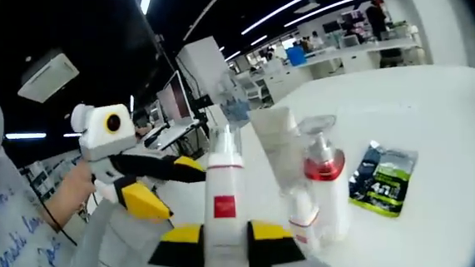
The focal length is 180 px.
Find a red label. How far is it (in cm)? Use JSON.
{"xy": [225, 203], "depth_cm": 10.9}
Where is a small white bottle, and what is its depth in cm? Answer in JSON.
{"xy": [226, 266], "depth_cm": 9.1}
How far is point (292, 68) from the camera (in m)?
2.569
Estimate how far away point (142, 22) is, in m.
0.473
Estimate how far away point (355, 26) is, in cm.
261.0
